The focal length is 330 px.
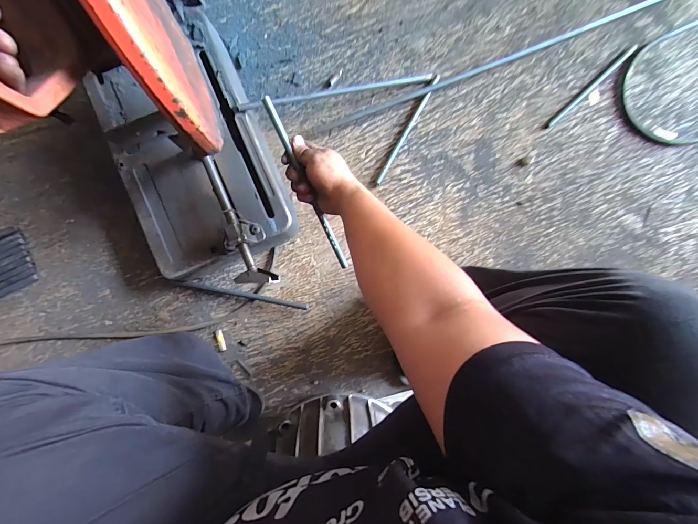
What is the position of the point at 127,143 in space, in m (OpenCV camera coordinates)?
(-0.391, -0.210, 0.578)

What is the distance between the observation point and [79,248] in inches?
25.06

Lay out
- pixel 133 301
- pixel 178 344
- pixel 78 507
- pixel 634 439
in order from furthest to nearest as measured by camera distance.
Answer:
pixel 133 301 > pixel 178 344 > pixel 78 507 > pixel 634 439

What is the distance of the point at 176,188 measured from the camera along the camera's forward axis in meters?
0.588

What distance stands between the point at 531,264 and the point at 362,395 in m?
0.430

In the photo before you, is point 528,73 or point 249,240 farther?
point 528,73

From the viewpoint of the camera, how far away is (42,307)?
0.633 meters

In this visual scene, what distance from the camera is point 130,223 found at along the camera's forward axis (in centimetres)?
63.8

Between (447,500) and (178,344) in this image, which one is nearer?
(447,500)

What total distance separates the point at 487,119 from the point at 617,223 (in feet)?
1.142

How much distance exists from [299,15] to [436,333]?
2.348 feet

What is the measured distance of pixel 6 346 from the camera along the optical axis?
63.8cm

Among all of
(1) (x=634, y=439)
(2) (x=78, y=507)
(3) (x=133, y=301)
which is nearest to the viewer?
(1) (x=634, y=439)

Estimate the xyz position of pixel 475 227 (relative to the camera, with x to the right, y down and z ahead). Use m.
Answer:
(0.260, -0.070, 0.672)

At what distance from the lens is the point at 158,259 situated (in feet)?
1.904

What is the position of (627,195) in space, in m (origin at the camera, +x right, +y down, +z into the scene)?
(0.582, -0.140, 0.684)

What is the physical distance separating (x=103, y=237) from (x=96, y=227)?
2.6 centimetres

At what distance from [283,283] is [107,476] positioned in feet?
1.350

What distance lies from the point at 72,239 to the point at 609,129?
1099 millimetres

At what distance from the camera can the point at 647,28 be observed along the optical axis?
2.264 feet

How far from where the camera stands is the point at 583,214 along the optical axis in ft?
2.205

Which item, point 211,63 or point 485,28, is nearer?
point 211,63

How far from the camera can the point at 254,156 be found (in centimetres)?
59.1
